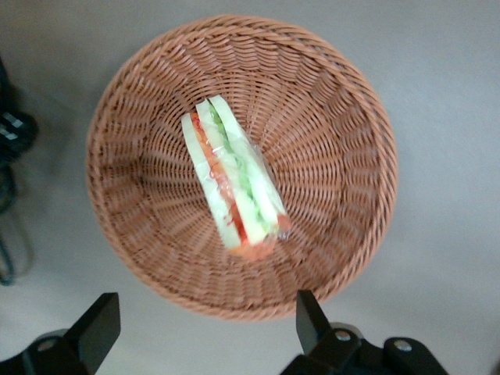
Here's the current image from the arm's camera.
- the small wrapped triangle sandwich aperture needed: 5.0 cm.
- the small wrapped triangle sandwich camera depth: 23.1 cm.
